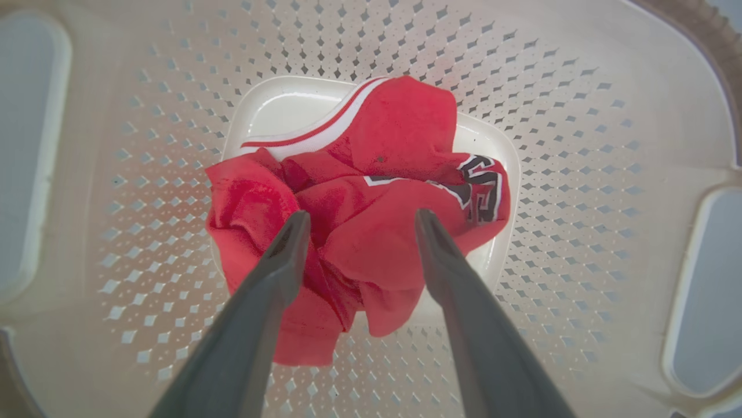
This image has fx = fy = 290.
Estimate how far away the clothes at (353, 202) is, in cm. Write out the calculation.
Actual size ≈ 15.4 cm
Edges: (314, 126), (410, 315)
Size in pixels = √((410 - 314)² + (315 - 126)²) = 212 px
Distance = focal length · actual size / size in pixels = 290 · 15.4 / 212 = 21.1 cm
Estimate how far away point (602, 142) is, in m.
0.18
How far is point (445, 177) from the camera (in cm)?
20.1
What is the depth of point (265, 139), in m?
0.23
